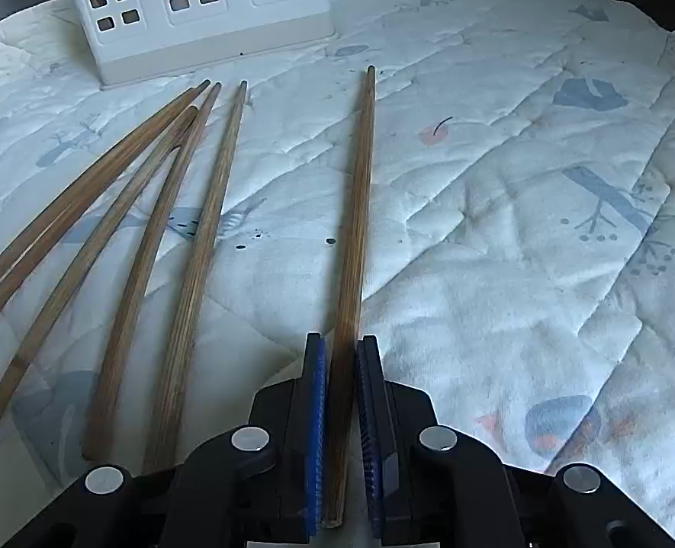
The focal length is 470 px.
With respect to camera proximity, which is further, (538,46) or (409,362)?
(538,46)

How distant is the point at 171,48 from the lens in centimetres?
30.0

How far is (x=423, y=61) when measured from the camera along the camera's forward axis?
26.8cm

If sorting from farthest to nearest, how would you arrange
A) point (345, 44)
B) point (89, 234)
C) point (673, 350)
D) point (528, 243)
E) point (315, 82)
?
point (345, 44) > point (315, 82) > point (89, 234) > point (528, 243) > point (673, 350)

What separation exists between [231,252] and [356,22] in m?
0.26

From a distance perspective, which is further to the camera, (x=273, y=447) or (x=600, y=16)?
(x=600, y=16)

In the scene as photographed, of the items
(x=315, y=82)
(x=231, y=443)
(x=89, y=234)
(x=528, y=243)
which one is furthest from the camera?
(x=315, y=82)

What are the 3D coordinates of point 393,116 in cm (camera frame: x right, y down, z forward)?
(2.8, -7.8, 22.2)

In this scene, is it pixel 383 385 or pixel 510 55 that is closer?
pixel 383 385

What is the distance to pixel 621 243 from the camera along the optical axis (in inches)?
5.71

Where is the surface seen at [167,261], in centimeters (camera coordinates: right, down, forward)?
(-6.4, -0.4, 17.0)

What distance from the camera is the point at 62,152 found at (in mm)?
251

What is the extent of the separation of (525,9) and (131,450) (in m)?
0.41

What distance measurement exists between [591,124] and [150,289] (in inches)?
8.25

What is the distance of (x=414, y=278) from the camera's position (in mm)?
149

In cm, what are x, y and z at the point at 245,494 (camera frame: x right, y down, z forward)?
(-1.5, 3.6, 7.0)

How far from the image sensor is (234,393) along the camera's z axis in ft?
0.42

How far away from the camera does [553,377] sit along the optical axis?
11.7cm

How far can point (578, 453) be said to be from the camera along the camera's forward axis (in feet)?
0.33

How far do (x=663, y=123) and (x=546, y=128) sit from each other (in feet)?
0.23

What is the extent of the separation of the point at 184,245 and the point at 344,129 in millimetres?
97

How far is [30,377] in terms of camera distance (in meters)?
0.14

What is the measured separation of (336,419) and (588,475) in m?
0.07
